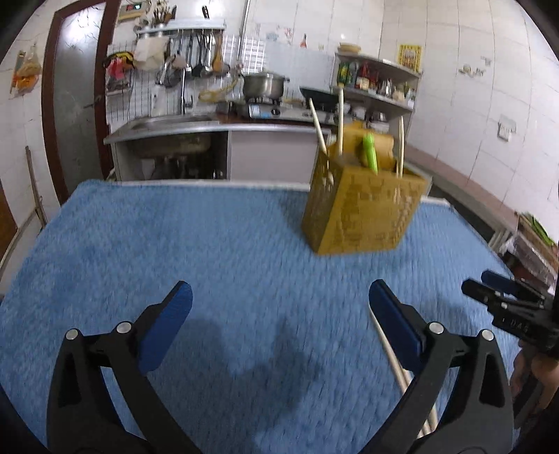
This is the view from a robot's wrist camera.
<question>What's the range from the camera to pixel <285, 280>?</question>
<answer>24.7 centimeters.</answer>
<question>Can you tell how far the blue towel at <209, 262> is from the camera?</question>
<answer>25.1 centimeters.</answer>
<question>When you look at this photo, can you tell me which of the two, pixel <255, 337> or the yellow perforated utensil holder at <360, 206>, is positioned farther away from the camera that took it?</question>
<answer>The yellow perforated utensil holder at <360, 206>.</answer>
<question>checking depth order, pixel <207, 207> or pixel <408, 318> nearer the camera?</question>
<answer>Pixel <408, 318>.</answer>
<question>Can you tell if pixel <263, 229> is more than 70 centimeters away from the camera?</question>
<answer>No.</answer>
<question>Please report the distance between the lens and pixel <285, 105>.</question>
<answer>120.4 centimeters.</answer>
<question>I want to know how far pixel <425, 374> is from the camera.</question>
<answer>4.0 centimeters.</answer>
